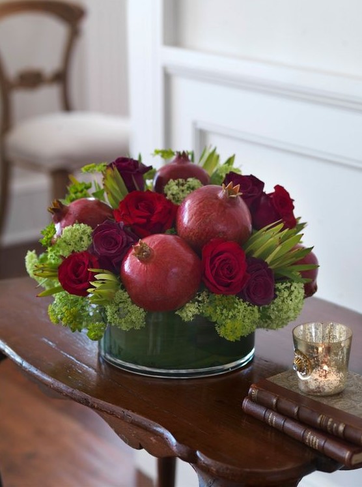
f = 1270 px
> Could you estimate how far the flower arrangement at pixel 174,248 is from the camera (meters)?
1.529m.
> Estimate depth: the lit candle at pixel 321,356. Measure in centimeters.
149.0cm.
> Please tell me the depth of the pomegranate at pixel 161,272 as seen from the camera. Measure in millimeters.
1517mm.
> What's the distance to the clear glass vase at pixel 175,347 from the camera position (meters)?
1.571m.
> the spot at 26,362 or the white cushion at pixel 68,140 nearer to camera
The spot at 26,362.
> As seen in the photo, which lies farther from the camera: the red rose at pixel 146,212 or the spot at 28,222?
The spot at 28,222.
